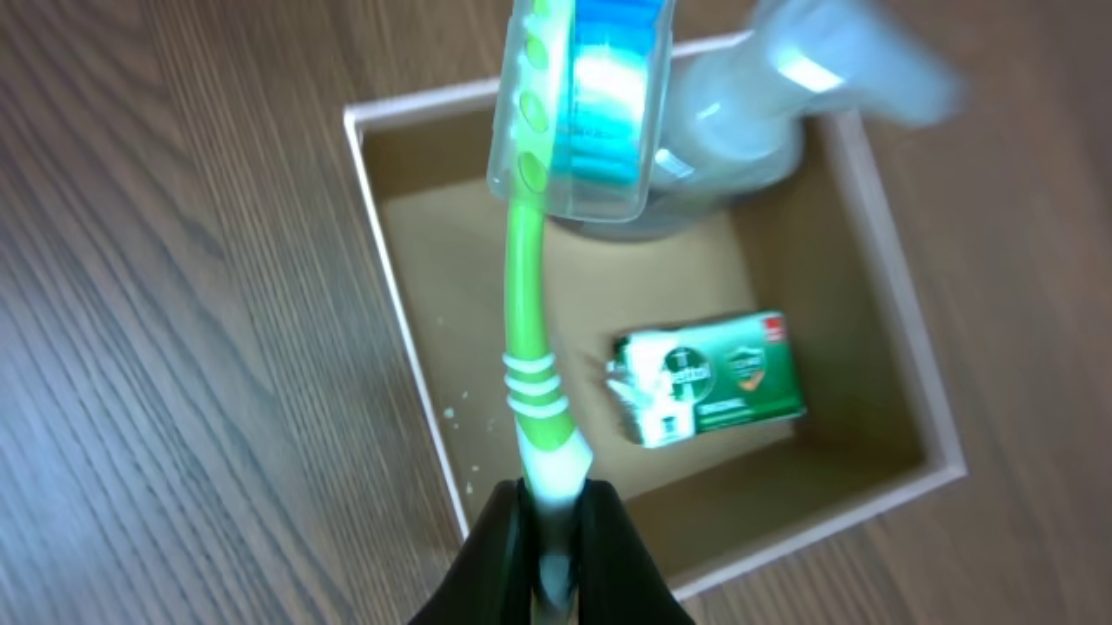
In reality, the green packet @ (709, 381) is 0.05 meters wide.
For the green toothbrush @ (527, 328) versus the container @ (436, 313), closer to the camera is the green toothbrush.
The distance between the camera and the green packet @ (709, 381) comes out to 0.28 meters.
